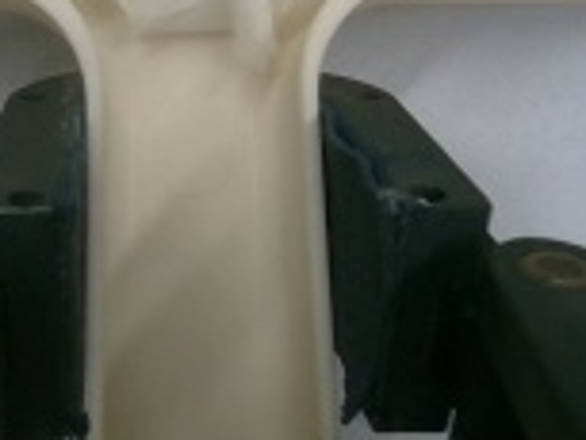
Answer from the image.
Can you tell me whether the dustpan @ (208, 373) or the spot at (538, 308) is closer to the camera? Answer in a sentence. In the comparison between the dustpan @ (208, 373) and the spot at (538, 308), the closer to the camera is the spot at (538, 308).
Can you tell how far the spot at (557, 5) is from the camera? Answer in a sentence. From the lens, the spot at (557, 5) is about 118 millimeters away.
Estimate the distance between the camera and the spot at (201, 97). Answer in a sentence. In camera coordinates, the spot at (201, 97) has a depth of 98 millimeters.
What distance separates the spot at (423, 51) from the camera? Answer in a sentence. The range from the camera to the spot at (423, 51) is 114 millimeters.
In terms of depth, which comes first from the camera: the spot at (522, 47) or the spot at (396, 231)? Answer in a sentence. Looking at the spot at (522, 47) and the spot at (396, 231), what sits nearer the lens is the spot at (396, 231).
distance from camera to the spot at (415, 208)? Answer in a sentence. The spot at (415, 208) appears at a camera distance of 71 millimeters.
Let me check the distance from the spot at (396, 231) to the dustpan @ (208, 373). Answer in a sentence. A straight line from the spot at (396, 231) to the dustpan @ (208, 373) would be 32 millimeters long.
